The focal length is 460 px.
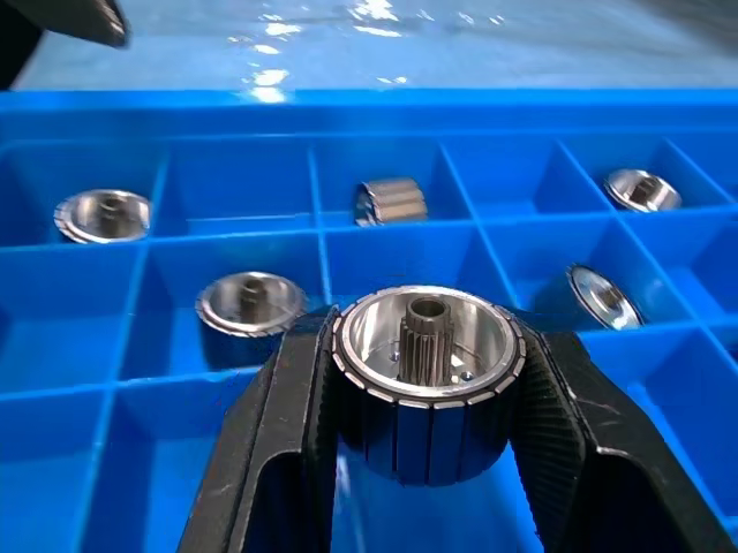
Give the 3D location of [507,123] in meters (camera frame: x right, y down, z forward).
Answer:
(0.057, -0.061, 0.178)

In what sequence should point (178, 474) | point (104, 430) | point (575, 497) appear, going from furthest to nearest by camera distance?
point (178, 474)
point (104, 430)
point (575, 497)

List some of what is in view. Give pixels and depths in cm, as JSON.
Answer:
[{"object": "metal roller", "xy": [428, 366], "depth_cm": 7.7}]

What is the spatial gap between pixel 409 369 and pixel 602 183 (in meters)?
0.17

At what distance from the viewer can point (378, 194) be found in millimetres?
158

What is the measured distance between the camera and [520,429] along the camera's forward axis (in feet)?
0.26

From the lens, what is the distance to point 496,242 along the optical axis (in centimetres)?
15.8

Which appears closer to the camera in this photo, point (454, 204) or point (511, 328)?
point (511, 328)

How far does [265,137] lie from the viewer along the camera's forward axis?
0.16 m

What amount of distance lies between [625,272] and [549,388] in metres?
0.11

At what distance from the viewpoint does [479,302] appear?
87 mm

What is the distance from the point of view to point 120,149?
0.15 m

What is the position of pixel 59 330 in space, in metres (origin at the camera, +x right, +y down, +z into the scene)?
(-0.098, 0.016, 0.145)

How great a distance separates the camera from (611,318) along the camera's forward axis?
0.14 meters

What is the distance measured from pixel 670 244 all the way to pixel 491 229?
79mm

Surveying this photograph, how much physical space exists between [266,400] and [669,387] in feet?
0.45

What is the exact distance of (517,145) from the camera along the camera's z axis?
0.18 meters

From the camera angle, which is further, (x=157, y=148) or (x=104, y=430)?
(x=157, y=148)
